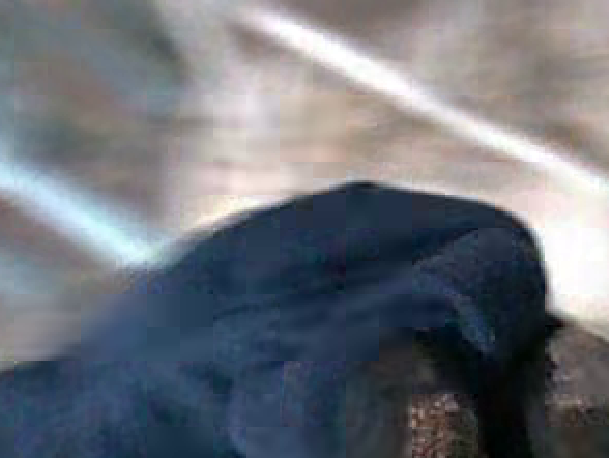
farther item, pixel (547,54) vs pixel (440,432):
pixel (547,54)
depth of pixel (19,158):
100.8 cm
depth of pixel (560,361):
7.6 cm
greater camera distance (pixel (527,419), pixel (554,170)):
pixel (554,170)
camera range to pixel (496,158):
88.6 cm
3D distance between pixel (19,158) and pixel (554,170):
59.6 cm
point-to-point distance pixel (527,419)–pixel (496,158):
84.4 cm
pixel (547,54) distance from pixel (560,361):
90.1 cm
